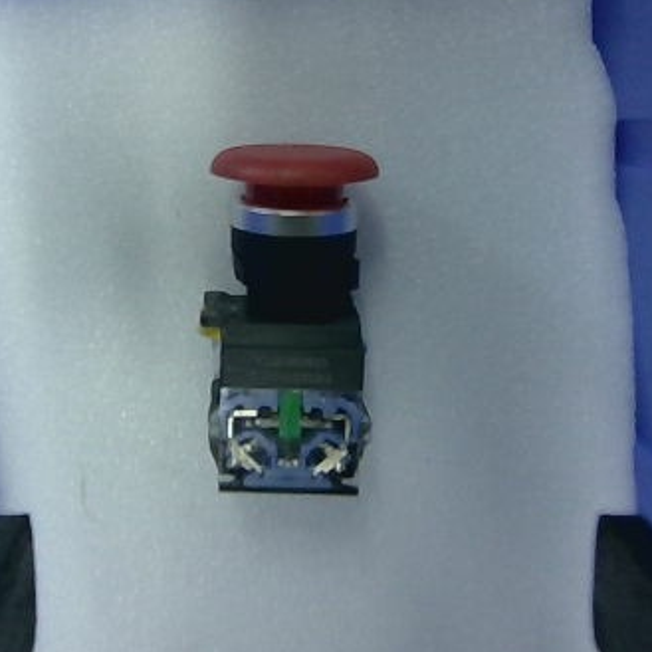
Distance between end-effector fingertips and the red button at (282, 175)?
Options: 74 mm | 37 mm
74 mm
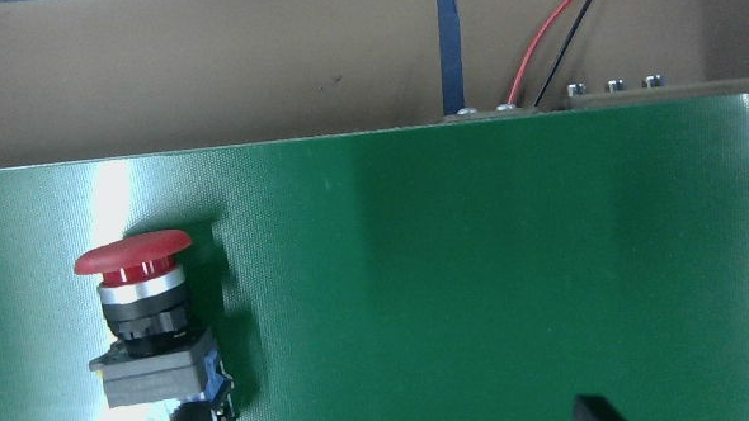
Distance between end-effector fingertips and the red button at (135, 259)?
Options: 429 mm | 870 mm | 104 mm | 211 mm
104 mm
